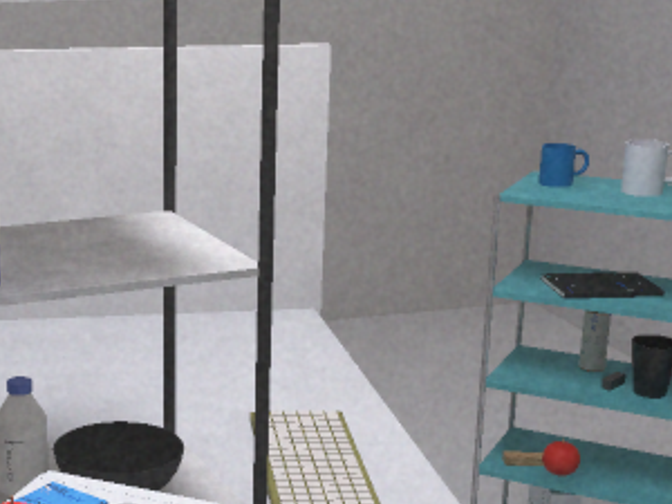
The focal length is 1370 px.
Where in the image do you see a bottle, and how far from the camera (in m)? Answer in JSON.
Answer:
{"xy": [19, 440], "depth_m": 1.575}

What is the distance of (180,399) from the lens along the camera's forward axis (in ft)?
6.52

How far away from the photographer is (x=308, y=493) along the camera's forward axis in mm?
1670

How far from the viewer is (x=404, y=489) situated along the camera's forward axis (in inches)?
68.11

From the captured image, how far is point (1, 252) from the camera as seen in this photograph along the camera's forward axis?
5.098 feet

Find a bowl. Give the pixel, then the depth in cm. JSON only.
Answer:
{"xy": [122, 453], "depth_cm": 171.1}
